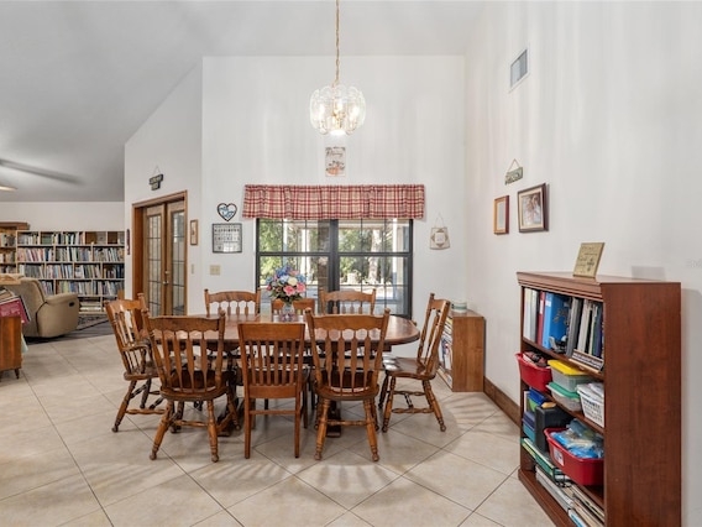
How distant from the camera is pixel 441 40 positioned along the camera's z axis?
3.93 meters

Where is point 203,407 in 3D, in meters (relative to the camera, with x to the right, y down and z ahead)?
(-1.18, 1.14, 2.98)

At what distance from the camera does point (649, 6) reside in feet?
5.50

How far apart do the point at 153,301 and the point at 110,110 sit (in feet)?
8.63

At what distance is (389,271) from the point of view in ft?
14.1

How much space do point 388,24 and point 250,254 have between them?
8.87 ft

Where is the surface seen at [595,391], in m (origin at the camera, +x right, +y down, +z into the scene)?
(0.99, 0.52, 1.59)

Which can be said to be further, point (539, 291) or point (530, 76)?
point (530, 76)

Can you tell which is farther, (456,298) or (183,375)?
(456,298)

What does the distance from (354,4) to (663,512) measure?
13.1ft

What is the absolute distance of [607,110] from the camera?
1.97 meters

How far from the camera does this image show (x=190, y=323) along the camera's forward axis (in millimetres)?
2046

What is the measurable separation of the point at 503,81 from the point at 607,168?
1594 mm

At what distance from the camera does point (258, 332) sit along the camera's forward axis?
2.08 metres

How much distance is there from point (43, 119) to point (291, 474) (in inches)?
221

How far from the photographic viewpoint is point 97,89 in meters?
4.50

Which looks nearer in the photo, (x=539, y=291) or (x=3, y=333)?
(x=539, y=291)

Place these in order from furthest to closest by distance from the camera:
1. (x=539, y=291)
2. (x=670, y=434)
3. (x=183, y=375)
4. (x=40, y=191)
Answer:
(x=40, y=191)
(x=183, y=375)
(x=539, y=291)
(x=670, y=434)

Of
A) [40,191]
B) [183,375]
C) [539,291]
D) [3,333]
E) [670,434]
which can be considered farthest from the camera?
[40,191]

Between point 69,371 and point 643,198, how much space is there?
16.0 ft

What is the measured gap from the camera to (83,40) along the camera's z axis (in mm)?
3782

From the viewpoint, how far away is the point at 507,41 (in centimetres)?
310

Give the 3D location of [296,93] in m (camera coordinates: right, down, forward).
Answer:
(-0.61, -1.86, 4.15)
